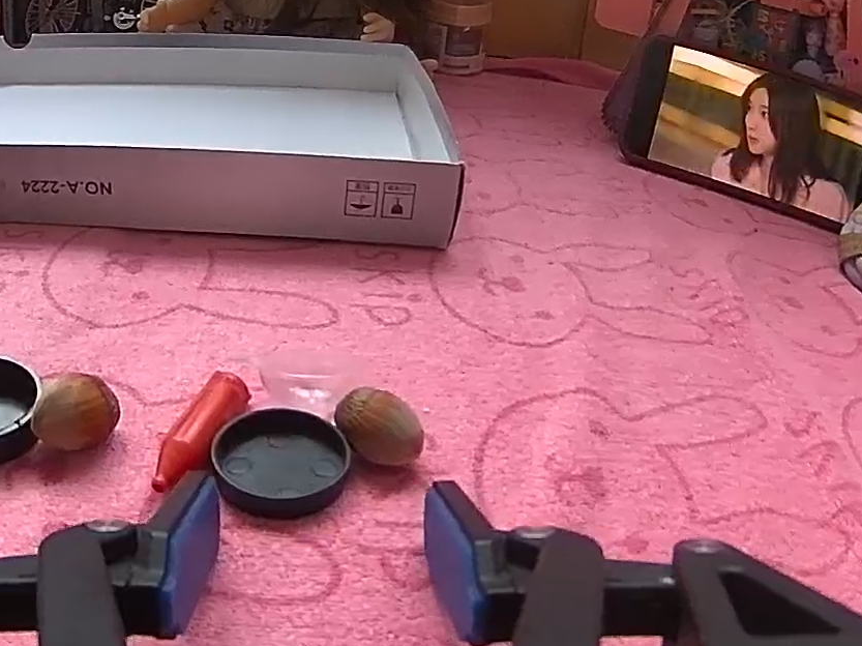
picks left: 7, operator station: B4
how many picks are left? There are 7 picks left.
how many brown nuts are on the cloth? There are two brown nuts on the cloth.
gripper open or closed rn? open, jaws apart
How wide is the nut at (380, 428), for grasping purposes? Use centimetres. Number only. 2.4
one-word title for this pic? Tabletop
